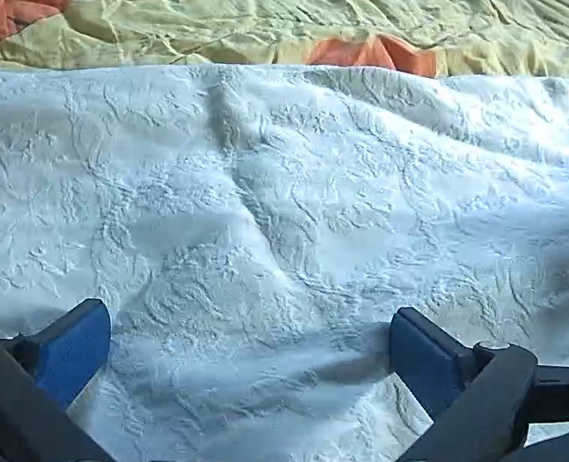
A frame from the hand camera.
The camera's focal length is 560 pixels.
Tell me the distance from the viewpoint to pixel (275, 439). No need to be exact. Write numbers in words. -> Thirteen centimetres.
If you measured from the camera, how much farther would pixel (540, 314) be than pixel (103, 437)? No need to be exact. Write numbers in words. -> Five centimetres.
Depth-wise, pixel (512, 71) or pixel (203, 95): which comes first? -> Pixel (203, 95).
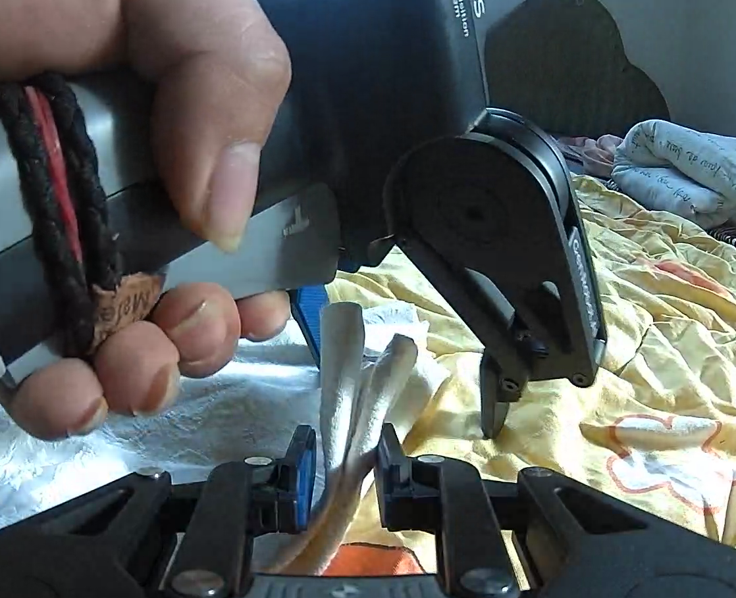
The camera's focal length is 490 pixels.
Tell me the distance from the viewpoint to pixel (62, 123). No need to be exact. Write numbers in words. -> Six centimetres.
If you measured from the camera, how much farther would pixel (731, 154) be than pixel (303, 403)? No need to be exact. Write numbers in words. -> Forty-eight centimetres.
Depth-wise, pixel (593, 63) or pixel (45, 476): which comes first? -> Pixel (45, 476).
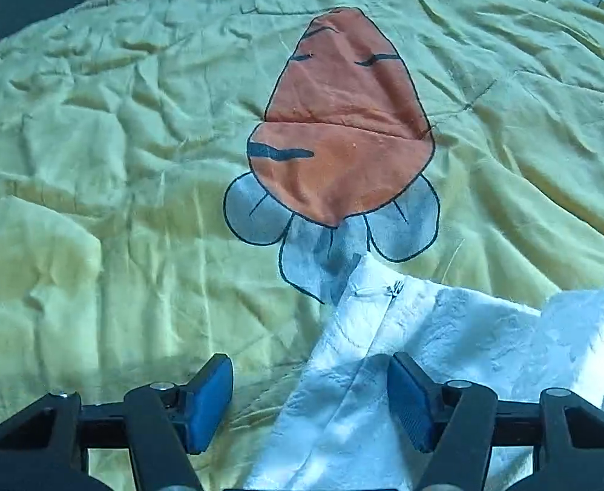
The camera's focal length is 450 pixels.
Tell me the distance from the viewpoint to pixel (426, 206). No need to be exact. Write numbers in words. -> Nineteen centimetres.
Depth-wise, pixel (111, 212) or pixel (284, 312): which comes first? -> Pixel (284, 312).
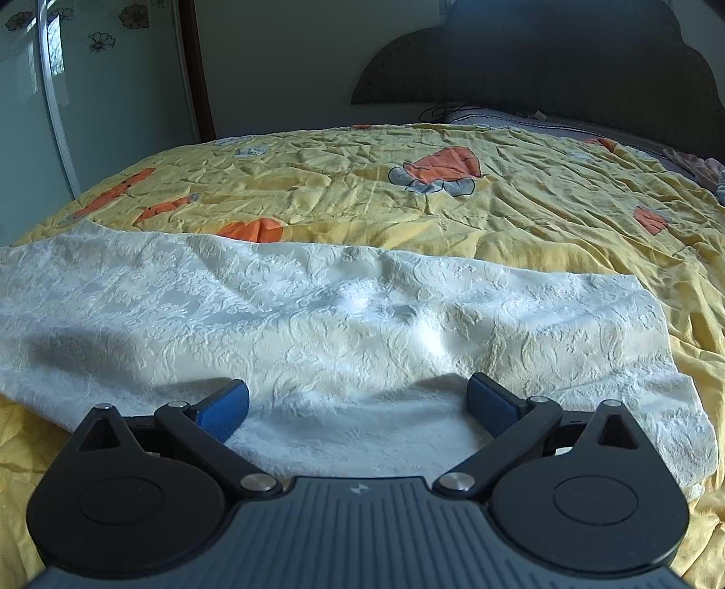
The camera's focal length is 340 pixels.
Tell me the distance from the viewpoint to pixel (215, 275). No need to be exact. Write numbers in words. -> Twenty-two centimetres.
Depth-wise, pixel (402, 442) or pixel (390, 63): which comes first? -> Pixel (402, 442).
